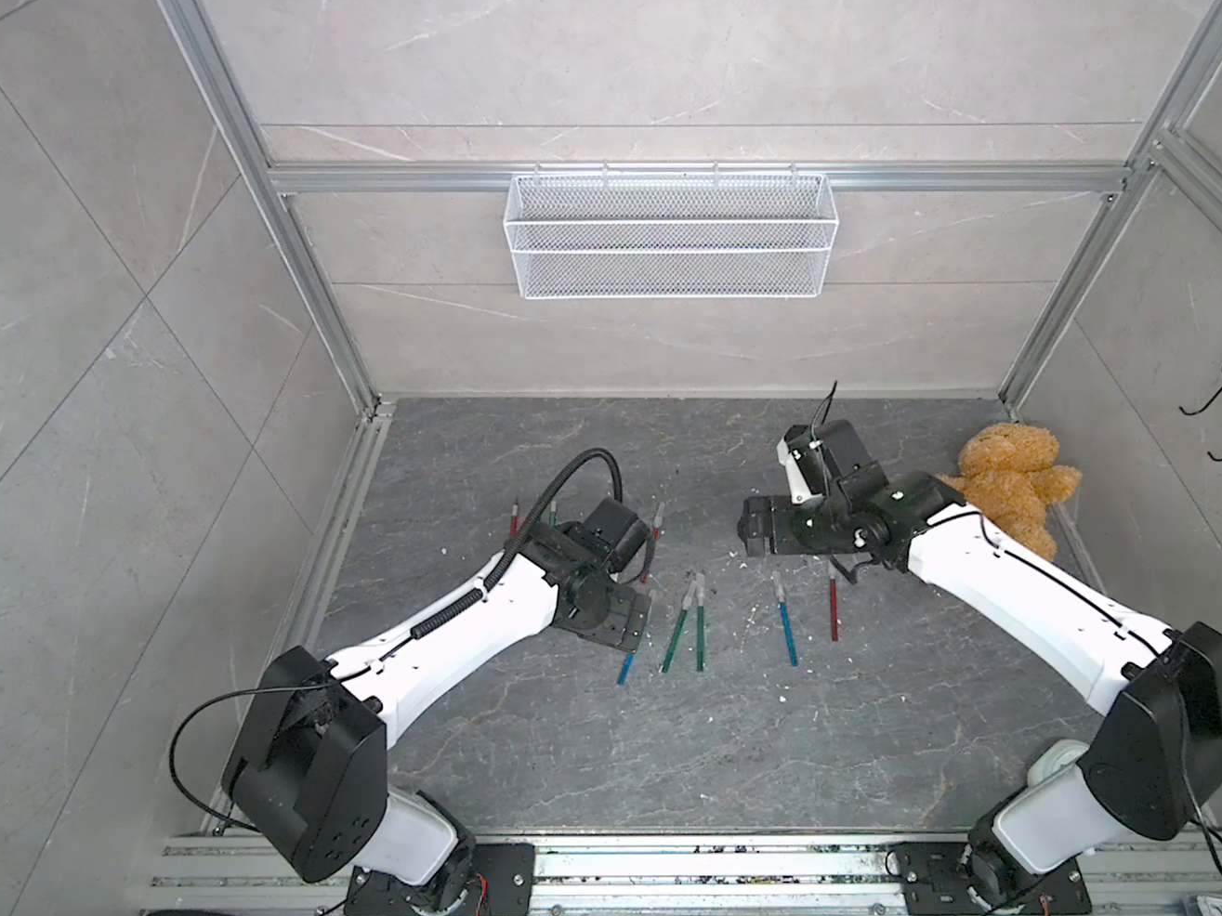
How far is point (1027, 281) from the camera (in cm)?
109.6
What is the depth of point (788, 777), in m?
0.825
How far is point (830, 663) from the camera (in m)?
0.919
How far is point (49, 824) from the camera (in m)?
0.634
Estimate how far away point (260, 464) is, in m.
0.954
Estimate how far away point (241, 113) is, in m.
0.858
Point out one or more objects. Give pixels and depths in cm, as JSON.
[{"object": "aluminium mounting rail", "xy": [597, 906], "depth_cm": 74.3}, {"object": "white wire mesh basket", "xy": [583, 243], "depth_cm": 89.9}, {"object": "green carving knife", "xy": [702, 612], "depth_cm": 96.5}, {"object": "blue carving knife", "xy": [776, 576], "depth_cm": 99.7}, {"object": "green carving knife", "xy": [673, 642], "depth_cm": 93.5}]
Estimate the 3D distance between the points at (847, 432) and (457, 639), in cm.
39.4
